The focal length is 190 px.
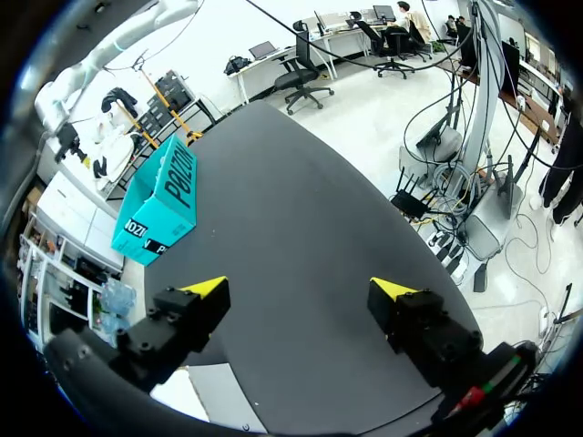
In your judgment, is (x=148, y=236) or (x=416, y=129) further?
(x=416, y=129)

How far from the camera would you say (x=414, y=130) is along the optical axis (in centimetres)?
135.9

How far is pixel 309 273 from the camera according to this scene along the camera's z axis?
309mm

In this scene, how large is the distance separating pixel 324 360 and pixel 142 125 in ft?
10.811

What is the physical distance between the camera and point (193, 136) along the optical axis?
6.997 feet

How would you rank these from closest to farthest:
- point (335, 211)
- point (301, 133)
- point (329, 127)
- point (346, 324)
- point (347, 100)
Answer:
1. point (346, 324)
2. point (335, 211)
3. point (301, 133)
4. point (329, 127)
5. point (347, 100)

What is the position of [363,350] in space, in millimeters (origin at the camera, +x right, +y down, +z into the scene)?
(97, 197, 214)

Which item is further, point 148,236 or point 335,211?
point 148,236

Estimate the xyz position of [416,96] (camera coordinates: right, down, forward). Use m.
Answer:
(1.420, -1.389, 1.603)

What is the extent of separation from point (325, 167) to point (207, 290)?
0.383 metres

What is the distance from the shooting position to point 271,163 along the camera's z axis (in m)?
0.497

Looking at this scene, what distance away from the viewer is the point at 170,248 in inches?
19.01

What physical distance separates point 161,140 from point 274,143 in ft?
10.841

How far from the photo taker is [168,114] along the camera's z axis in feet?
6.778

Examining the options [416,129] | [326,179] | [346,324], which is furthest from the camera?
[416,129]

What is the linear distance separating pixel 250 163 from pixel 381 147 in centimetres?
125.1

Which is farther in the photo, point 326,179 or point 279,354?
point 326,179

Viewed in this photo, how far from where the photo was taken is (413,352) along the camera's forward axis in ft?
0.158

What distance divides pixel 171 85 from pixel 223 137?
2267mm

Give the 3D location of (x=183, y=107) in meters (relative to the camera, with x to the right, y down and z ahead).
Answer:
(-1.582, -1.498, 2.060)

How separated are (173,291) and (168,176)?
51.4cm

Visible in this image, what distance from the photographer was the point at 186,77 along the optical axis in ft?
6.678

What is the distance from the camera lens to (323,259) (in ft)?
1.027
